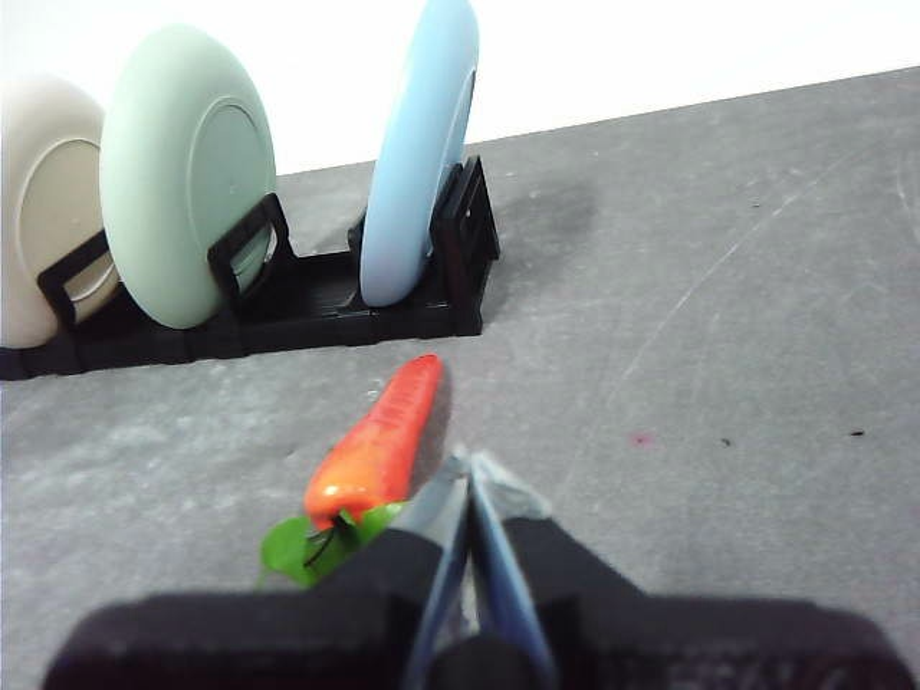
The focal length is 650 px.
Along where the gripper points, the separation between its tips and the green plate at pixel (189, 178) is 28.0 cm.
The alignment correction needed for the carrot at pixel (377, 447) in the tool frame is 4.2 cm left and 7.6 cm down.
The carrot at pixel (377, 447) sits 16.3 cm from the gripper's fingertips.
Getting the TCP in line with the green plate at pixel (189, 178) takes 16.6 cm left and 2.4 cm up.
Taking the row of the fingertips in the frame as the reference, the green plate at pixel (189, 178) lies above it.
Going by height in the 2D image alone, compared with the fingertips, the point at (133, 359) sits higher.
